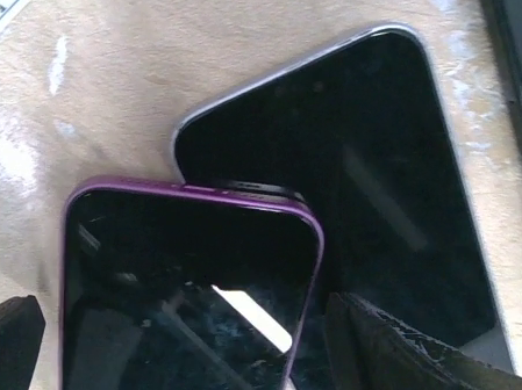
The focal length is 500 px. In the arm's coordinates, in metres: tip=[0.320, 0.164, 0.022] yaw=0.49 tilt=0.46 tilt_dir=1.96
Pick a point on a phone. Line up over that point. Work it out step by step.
Phone: pixel (191, 259)
Where the gripper would land: (184, 305)
Error right in the picture ≈ 0.001 m
Error up in the picture ≈ 0.017 m
Picture right, in the arm's axes = (cos(yaw), sin(yaw)) = (cos(0.49), sin(0.49)) = (0.882, 0.471)
Picture up, in the arm's axes = (-sin(yaw), cos(yaw)) = (-0.471, 0.882)
Move = error right × picture right + error up × picture up = 0.001 × (0.882, 0.471) + 0.017 × (-0.471, 0.882) = (-0.007, 0.015) m
Target = tip + move = (0.320, 0.164) + (-0.007, 0.015) = (0.313, 0.179) m
Length of the move = √((-0.007)² + 0.015²) = 0.017 m
Lined up to begin with (within 0.02 m)? 0.017 < 0.02, so yes
